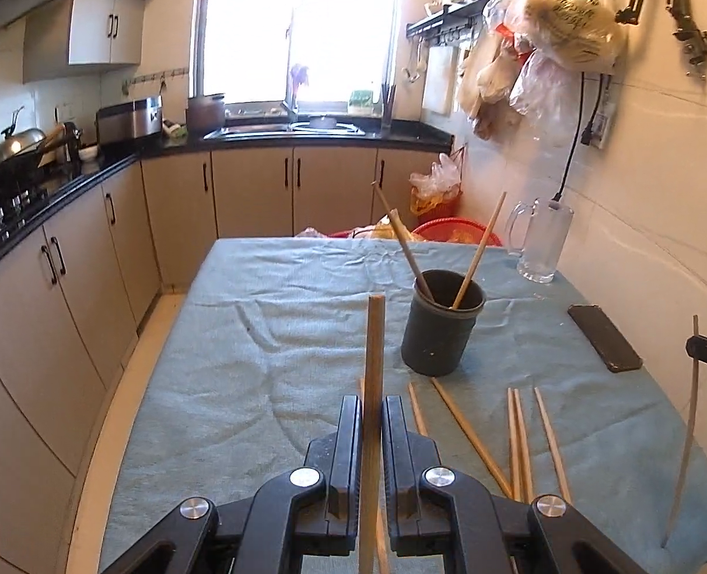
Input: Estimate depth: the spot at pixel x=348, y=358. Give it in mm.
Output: 425
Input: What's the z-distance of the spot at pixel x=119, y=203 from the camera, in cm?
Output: 122.3
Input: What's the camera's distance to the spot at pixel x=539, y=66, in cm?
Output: 66.8
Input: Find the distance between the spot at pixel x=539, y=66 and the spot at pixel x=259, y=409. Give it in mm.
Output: 925
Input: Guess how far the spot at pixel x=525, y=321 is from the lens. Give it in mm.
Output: 516
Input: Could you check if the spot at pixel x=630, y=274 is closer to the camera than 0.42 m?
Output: no
